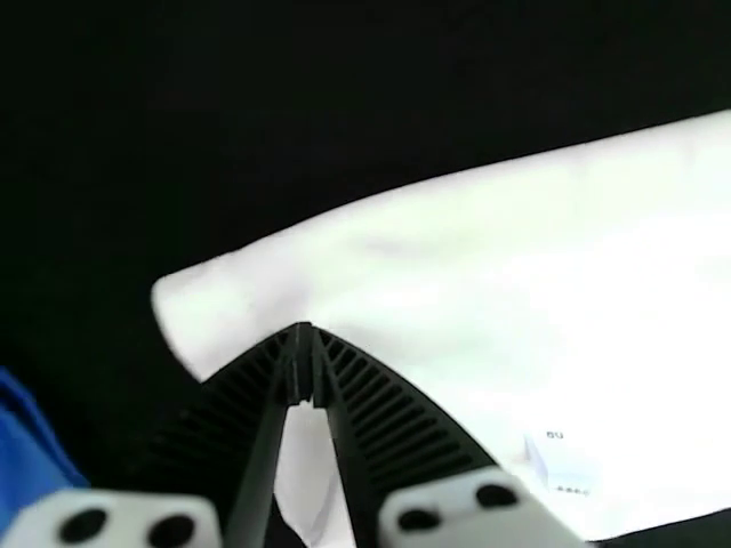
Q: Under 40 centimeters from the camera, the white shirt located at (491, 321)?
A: yes
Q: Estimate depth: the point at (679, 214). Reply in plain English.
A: The camera is 14.6 centimeters from the point at (679, 214).
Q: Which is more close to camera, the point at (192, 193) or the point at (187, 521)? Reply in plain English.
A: The point at (187, 521) is closer to the camera.
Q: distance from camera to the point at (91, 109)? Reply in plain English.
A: About 14.6 centimeters from the camera.
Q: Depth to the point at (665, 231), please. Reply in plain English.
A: The point at (665, 231) sits about 14.8 centimeters away.
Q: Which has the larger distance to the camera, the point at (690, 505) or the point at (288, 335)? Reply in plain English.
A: The point at (690, 505).
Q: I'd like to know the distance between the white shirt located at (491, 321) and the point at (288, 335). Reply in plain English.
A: Best guess: 6.4 centimeters.
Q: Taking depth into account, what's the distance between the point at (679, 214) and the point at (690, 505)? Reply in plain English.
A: I'd say 10.3 centimeters.
